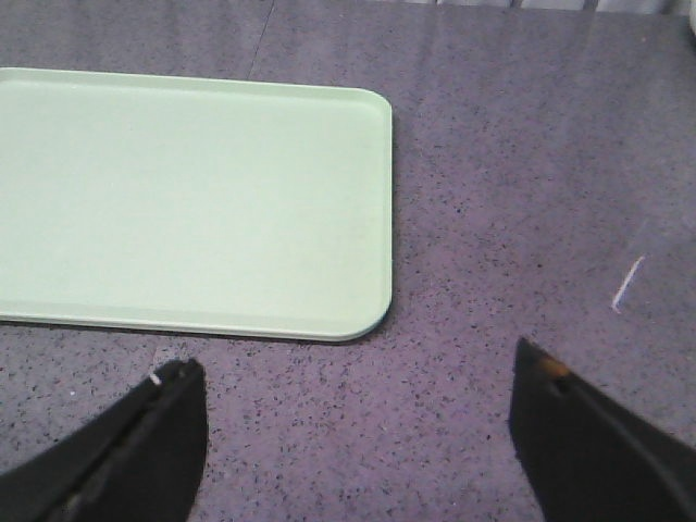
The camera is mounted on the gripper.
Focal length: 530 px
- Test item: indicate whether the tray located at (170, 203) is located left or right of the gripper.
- left
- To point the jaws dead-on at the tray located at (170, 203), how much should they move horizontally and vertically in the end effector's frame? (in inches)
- left by 5.1 inches, then down by 1.3 inches
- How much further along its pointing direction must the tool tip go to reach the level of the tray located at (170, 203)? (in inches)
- 10.6 inches
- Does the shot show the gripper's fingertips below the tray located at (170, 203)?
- yes
